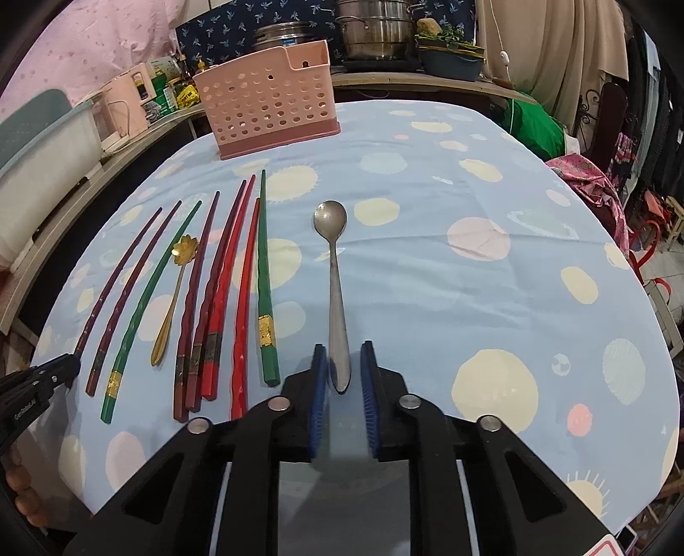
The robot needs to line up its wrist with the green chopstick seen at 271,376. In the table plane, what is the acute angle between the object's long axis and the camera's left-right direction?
80°
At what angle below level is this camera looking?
49°
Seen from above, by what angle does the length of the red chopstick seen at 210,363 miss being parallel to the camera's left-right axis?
89°
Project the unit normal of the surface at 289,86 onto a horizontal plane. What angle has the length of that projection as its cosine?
1°
